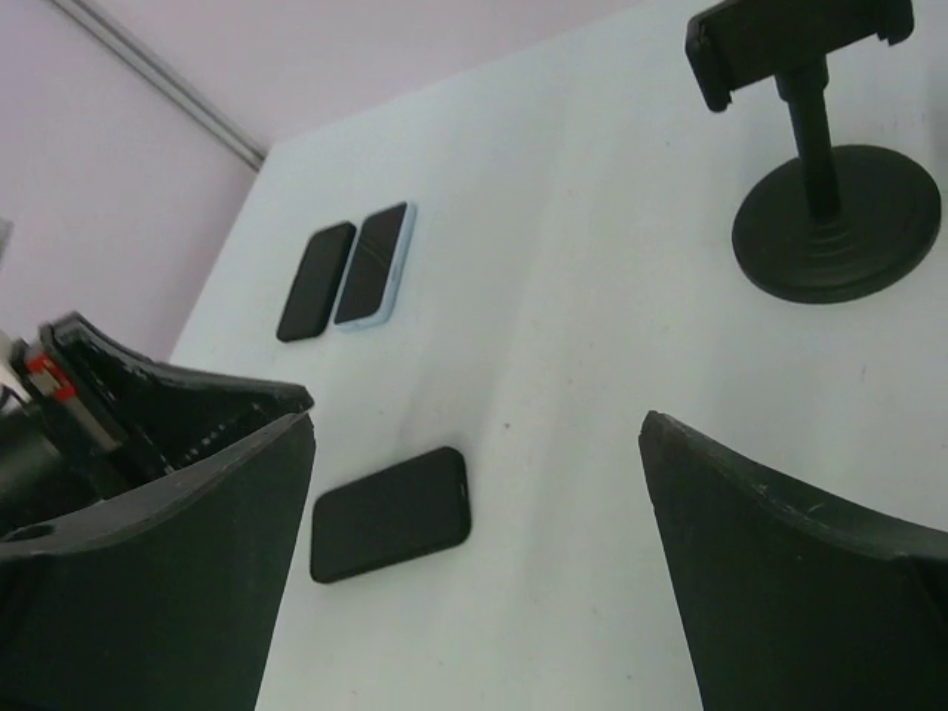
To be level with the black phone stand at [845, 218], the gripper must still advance 20 cm.
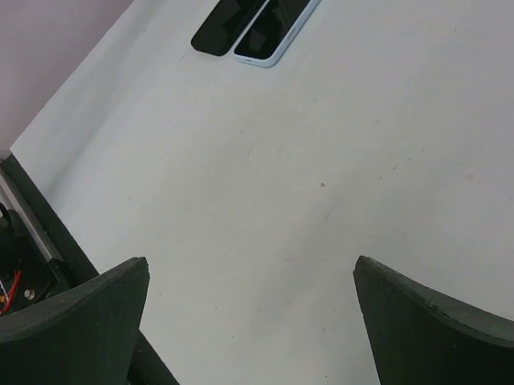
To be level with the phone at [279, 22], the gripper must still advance 43 cm.
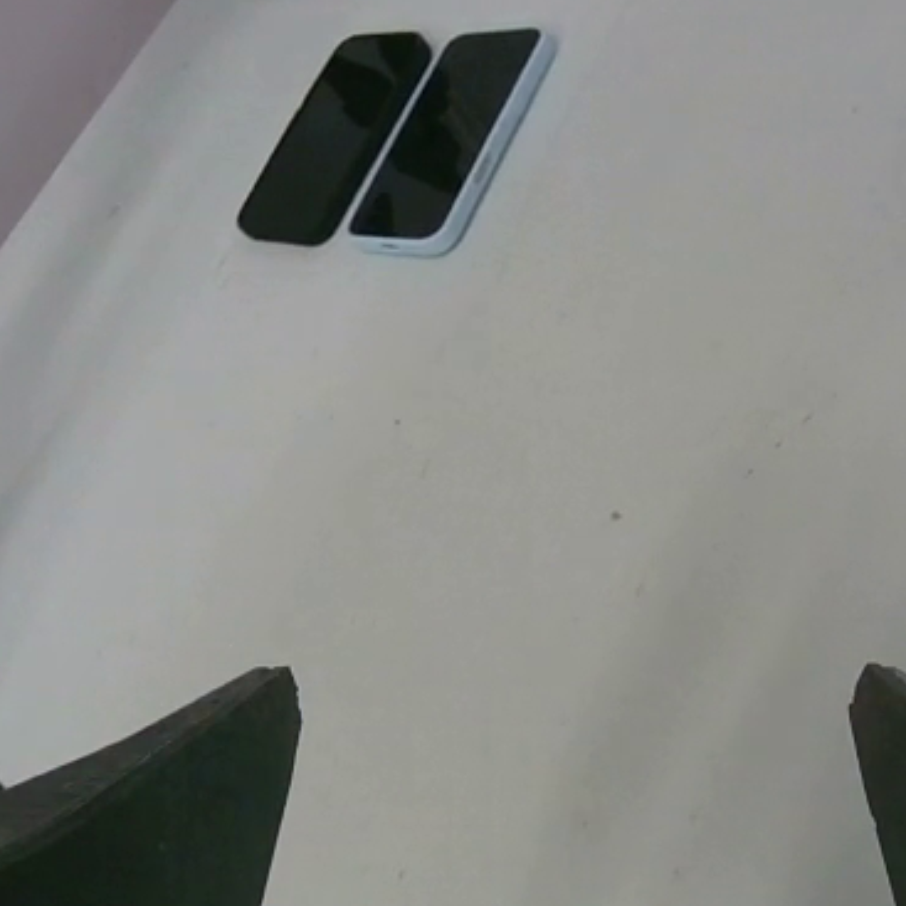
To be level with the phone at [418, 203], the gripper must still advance 39 cm.
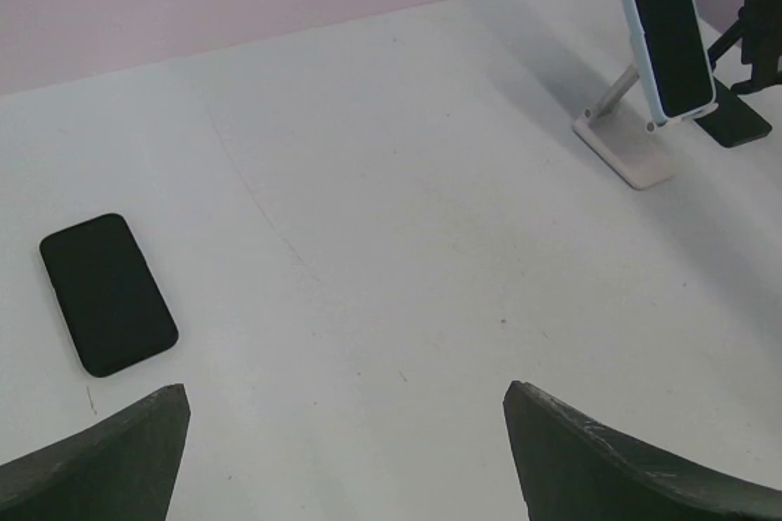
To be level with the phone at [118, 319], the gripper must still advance 20 cm.
